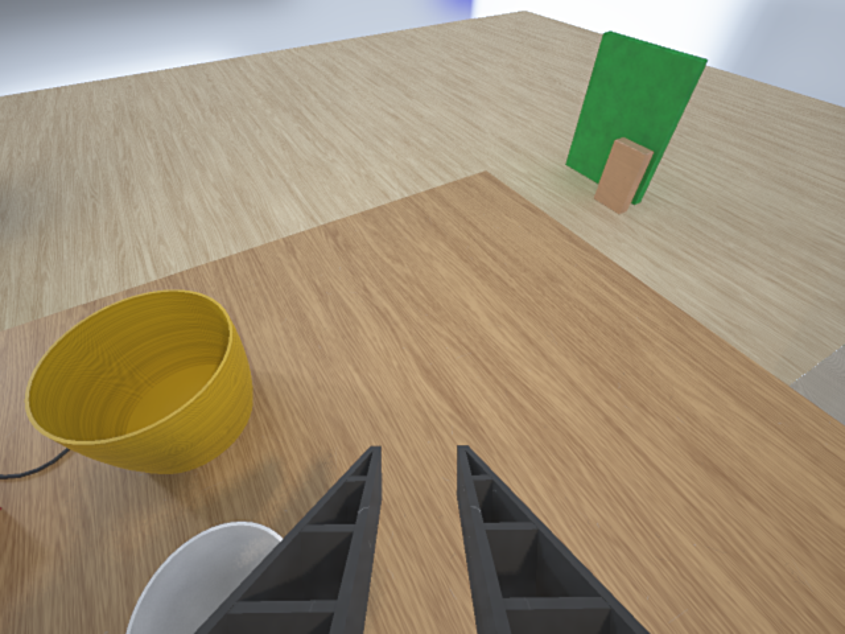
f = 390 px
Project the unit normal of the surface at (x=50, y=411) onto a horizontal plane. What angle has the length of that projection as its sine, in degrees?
87 deg
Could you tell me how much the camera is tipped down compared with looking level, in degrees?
49 deg
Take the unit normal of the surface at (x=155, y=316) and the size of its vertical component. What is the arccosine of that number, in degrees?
86 deg
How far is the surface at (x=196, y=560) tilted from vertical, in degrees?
3 deg
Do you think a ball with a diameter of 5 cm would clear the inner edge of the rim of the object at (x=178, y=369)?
Yes
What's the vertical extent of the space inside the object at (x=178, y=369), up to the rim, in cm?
8 cm
